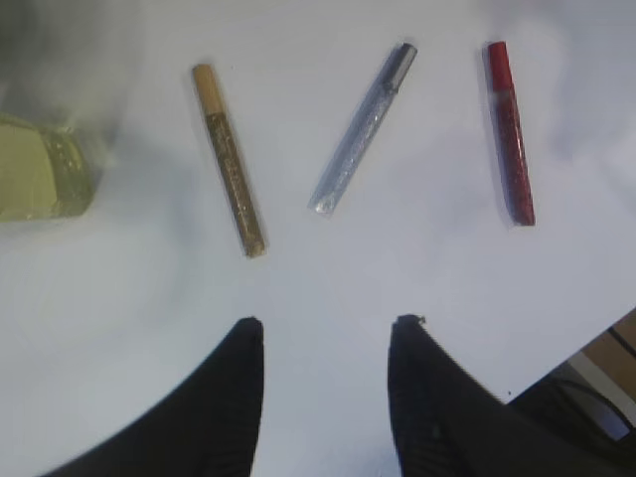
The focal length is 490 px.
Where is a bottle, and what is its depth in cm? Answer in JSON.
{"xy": [45, 174], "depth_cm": 25.5}
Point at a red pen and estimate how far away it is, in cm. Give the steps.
Position in the image: (511, 141)
Opposite edges: (495, 43), (524, 225)
Size in the image = sqrt((524 - 495)**2 + (225 - 43)**2) = 184 px
Actual size ~ 12.9 cm
Depth = focal length * actual size / size in the image = 490 * 12.9 / 184 = 34.4 cm
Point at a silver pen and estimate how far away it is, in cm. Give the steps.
Position in the image: (379, 99)
Opposite edges: (318, 213), (408, 43)
Size in the image = sqrt((408 - 318)**2 + (213 - 43)**2) = 192 px
Actual size ~ 13.2 cm
Depth = focal length * actual size / size in the image = 490 * 13.2 / 192 = 33.7 cm
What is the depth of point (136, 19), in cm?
32.2
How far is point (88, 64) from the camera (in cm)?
32.0
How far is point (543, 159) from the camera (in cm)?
36.1
